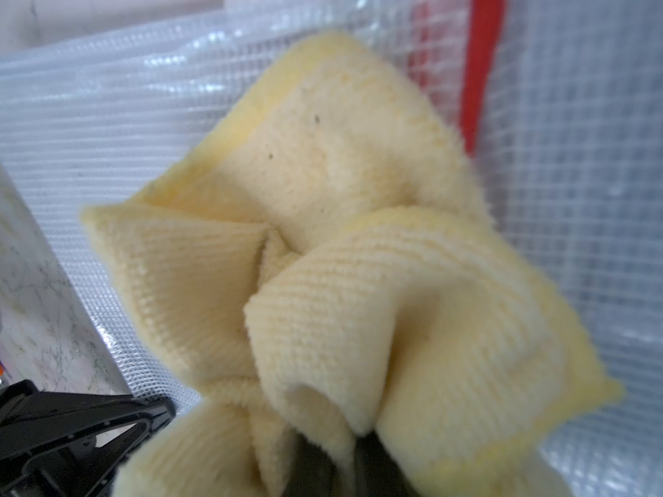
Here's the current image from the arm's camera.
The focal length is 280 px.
Find the depth of the point at [303, 196]. (Unit: millimeters)
68 mm
Give me the direct distance from the point at [301, 242] to the point at [56, 223]. (Unit: millimeters)
165 mm
What's the distance to the point at [380, 467] from the camera position, in millimeters?
61 mm
The point at [241, 161]: more than 40 mm from the lens or not?
yep
Checking: how far is the point at [56, 223] from my camera right now, in millimeters?
156 mm
What is the distance between the point at [241, 161] and the point at [68, 453], measured point to point, in millimeters?
214 mm
